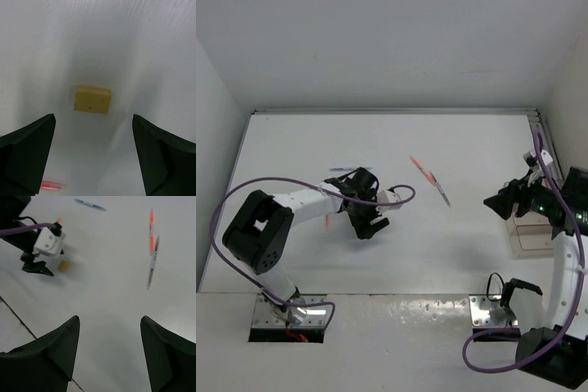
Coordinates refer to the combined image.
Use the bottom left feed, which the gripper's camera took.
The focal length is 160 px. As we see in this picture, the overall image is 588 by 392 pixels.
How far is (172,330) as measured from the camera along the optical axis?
335 mm

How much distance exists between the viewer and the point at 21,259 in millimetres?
428

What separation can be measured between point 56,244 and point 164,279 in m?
0.257

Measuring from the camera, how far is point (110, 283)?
43.1cm

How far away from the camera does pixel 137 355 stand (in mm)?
348

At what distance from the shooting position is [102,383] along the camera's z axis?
35.9 cm

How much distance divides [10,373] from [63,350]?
1.96 inches

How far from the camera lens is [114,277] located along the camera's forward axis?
43.2 centimetres

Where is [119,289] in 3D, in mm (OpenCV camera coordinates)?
(55, -12, 416)

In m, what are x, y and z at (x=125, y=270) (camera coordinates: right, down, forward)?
(0.073, -0.064, 0.426)

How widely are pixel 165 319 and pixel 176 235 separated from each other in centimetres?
22.2

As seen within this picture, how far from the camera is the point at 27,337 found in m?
0.476

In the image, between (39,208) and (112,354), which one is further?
(39,208)

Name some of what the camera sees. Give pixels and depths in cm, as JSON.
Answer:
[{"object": "orange pen", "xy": [151, 231], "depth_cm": 42.8}, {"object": "dark pen", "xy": [153, 263], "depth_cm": 39.8}]

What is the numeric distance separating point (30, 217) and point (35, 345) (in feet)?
2.311

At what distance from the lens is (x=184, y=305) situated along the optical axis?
34.0cm

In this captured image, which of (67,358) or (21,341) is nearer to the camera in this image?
(67,358)

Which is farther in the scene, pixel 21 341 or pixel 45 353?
pixel 21 341
